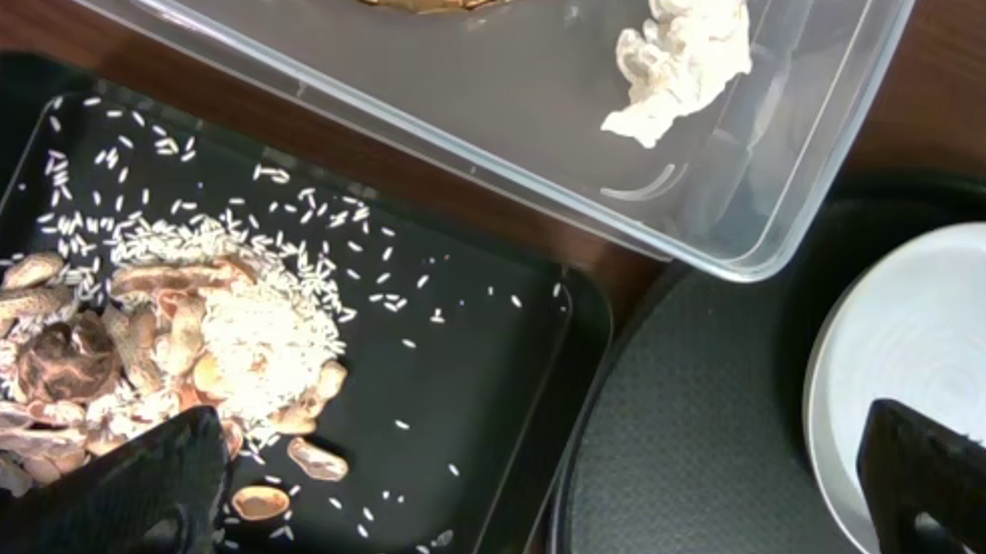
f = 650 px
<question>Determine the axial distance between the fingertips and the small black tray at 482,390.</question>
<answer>~17.1 cm</answer>
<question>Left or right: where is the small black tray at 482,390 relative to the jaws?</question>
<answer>left</answer>
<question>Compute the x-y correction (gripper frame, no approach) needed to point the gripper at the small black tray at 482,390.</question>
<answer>left by 3.1 cm; down by 14.3 cm</answer>
